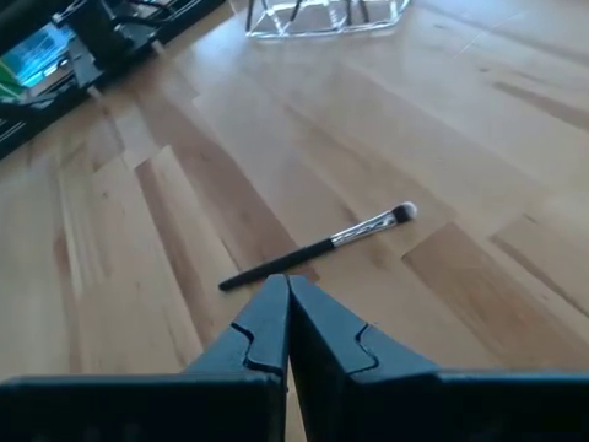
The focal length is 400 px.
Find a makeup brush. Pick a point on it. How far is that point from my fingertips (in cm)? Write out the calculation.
Where the fingertips would meet: pixel (292, 290), depth ≈ 10.9 cm
Makeup brush: pixel (403, 213), depth ≈ 25.1 cm
Ahead = object depth − fingertip depth = 25.1 − 10.9 = 14.2 cm
Right of the fingertips ≈ 8.3 cm
Down from the fingertips ≈ -2.5 cm
Total distance = √(ahead² + right² + down²) = √(14.2² + 8.3² + (-2.5)²) = 16.6 cm
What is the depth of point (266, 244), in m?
0.284
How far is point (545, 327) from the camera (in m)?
0.191
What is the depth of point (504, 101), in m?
0.272
